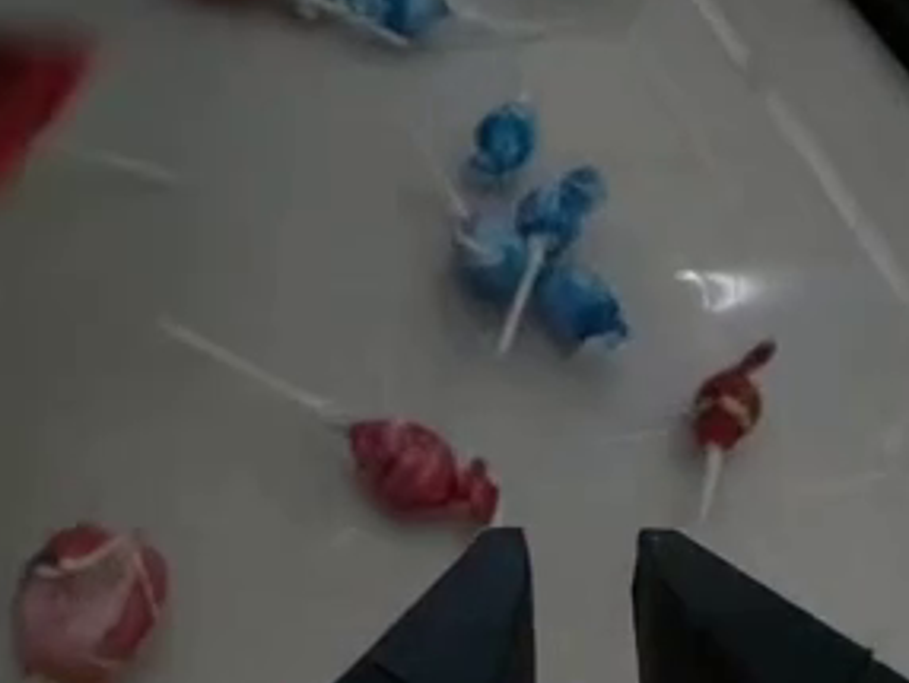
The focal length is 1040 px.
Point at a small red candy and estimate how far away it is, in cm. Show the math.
Pixel: (424, 484)
Edges: (357, 464), (487, 475)
Size in pixels = sqrt((487 - 357)^2 + (475 - 464)^2) = 130 px
Actual size ≈ 3.2 cm
Depth = focal length * actual size / size in pixels = 1040 * 3.2 / 130 = 25.6 cm
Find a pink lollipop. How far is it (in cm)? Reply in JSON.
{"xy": [90, 592], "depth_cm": 19.3}
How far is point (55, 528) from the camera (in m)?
0.222
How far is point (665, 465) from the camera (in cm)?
29.0
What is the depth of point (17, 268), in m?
0.259
